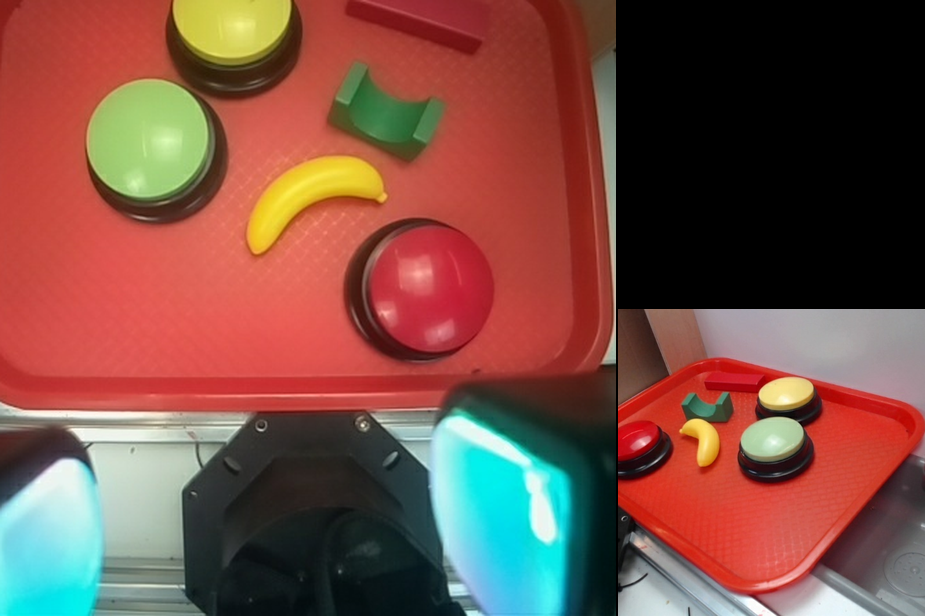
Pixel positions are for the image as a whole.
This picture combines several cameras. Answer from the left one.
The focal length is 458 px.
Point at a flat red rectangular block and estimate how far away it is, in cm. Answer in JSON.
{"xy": [418, 9], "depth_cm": 28.5}
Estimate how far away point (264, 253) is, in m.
0.287
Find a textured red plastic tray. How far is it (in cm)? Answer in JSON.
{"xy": [32, 326], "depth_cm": 28.0}
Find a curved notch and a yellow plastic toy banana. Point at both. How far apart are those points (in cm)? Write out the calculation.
Curved notch: pixel (387, 108), depth ≈ 28.1 cm
Yellow plastic toy banana: pixel (308, 198), depth ≈ 27.1 cm
Offset across the image ≈ 7.8 cm
Depth offset = 28.1 - 27.1 = 1.0 cm
Distance = √(offset across the image² + depth offset²) = √(7.8² + 1.0²) = 7.9 cm
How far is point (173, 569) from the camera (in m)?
0.276
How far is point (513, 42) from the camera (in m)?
0.300
